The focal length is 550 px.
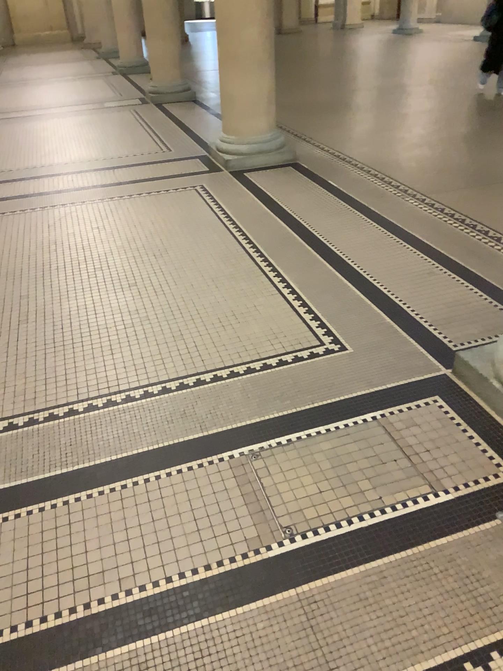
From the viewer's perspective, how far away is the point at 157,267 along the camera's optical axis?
354cm

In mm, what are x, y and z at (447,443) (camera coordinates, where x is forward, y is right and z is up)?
(2064, 735, -427)

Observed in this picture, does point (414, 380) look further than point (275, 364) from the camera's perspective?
No

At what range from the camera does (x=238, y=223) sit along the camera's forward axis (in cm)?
413

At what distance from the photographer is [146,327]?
2912mm

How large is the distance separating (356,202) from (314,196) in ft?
1.18

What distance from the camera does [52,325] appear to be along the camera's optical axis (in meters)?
2.99

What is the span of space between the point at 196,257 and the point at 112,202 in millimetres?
1435

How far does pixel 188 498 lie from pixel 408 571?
75 cm

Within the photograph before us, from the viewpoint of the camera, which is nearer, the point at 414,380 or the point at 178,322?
the point at 414,380

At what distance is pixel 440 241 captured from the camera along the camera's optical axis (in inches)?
145

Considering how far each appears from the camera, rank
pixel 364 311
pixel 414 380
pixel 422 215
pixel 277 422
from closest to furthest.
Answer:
pixel 277 422 < pixel 414 380 < pixel 364 311 < pixel 422 215

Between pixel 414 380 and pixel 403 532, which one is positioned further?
pixel 414 380

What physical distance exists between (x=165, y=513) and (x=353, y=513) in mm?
626

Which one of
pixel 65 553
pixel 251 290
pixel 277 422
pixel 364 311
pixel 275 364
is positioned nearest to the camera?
pixel 65 553

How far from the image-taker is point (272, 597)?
1.58m

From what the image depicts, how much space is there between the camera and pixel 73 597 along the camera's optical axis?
5.28ft

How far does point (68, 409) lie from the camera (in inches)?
92.8

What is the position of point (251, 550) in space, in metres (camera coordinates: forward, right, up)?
(1.72, 0.00, -0.69)

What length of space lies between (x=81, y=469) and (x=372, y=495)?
1.05 m

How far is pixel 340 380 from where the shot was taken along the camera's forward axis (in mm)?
2434

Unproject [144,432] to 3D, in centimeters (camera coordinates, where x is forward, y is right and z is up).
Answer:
(221, -42, -41)

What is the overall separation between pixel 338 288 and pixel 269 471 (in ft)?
4.78
